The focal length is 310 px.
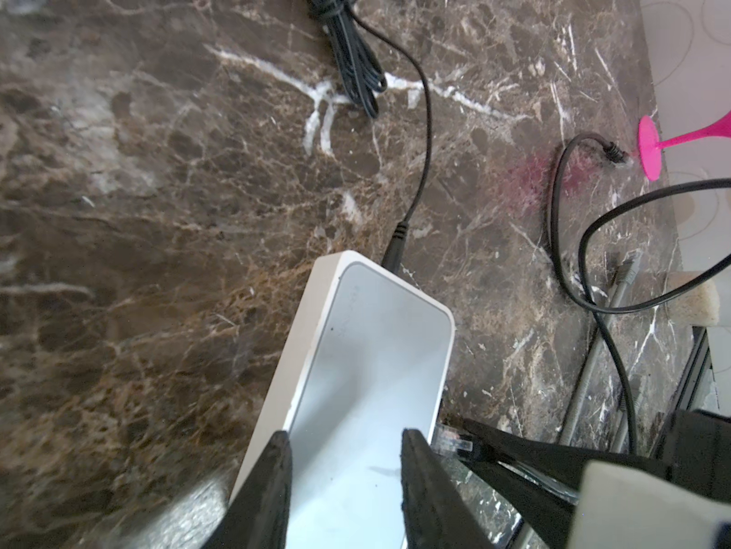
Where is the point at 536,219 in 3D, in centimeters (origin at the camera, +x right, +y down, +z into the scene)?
(12.7, -3.9, 24.0)

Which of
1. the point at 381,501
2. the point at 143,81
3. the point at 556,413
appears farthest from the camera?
the point at 556,413

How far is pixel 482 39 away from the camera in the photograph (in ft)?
0.69

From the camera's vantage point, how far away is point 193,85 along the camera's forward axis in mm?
106

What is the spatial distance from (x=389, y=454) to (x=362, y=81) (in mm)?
152

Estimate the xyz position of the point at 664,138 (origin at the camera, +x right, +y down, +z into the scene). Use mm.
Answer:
(444, -189, 491)

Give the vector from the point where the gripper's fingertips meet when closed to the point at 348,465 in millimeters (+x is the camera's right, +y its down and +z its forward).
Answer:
(1, 13, 15)

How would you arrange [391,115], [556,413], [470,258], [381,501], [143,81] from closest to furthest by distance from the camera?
[143,81] → [381,501] → [391,115] → [470,258] → [556,413]

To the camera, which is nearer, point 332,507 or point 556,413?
point 332,507

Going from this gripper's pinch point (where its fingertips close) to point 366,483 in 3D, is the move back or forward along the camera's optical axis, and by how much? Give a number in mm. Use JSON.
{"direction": "forward", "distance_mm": 20}

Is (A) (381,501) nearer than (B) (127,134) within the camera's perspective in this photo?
No

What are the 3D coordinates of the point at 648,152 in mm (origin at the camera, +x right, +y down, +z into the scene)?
(340, -138, 396)

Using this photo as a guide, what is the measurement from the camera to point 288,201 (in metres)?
0.12

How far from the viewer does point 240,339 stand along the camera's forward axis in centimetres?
11.1

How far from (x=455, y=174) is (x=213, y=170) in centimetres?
13.6

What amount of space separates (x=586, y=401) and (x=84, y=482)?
333 mm

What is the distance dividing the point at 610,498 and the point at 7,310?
15.3 centimetres

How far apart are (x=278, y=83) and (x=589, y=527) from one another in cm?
16.0

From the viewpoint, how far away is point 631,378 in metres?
0.34

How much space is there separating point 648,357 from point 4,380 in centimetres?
51.4

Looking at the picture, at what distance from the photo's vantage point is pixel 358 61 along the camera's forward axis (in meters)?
0.14

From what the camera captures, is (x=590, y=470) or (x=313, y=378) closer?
(x=590, y=470)

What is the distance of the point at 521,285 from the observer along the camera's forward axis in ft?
0.73

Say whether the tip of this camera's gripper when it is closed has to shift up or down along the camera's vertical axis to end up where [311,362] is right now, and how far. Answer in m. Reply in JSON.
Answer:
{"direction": "up", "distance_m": 0.023}

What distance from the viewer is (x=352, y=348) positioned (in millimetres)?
112

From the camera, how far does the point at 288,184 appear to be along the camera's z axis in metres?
0.12

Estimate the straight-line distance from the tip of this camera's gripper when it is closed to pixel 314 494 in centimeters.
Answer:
2.1
